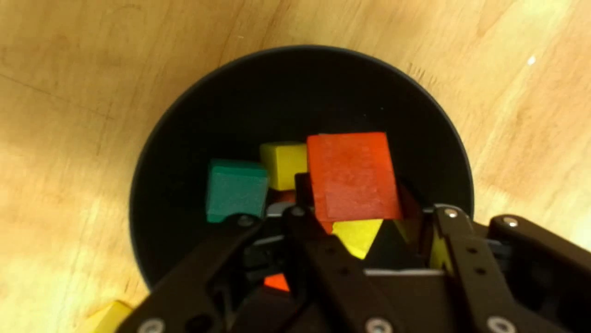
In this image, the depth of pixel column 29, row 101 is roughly 20.1 centimeters.
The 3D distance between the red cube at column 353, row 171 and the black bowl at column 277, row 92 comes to 7.2 centimeters.
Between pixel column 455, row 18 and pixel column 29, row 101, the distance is 26.4 centimeters.
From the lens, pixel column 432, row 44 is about 21.6 centimeters away.
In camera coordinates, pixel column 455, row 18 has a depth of 21.3 centimeters.
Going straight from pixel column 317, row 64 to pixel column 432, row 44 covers 9.3 centimeters.
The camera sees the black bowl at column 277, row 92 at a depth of 19.6 centimeters.
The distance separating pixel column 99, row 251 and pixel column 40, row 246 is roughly 3.6 centimeters.
